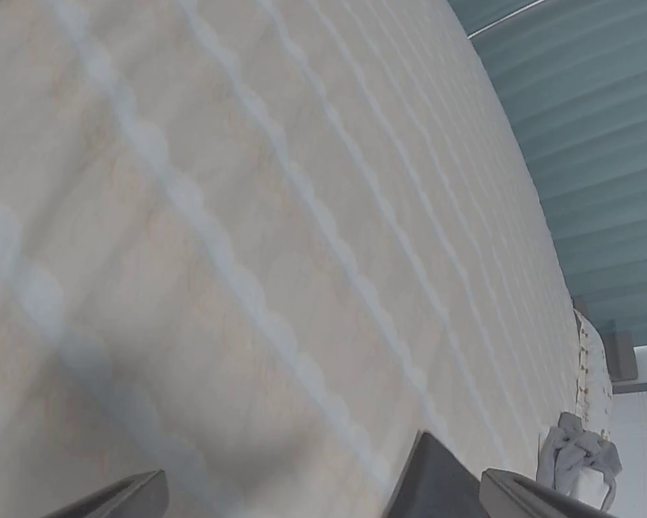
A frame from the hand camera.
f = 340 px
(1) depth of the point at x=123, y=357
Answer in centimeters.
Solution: 11.4cm.
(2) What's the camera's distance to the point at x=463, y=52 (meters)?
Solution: 0.818m.
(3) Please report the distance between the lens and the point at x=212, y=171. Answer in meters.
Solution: 0.167m.
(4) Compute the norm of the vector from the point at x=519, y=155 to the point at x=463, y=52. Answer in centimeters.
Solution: 37.6cm.
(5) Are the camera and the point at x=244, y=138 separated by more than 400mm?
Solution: No.
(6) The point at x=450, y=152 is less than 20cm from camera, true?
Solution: No.
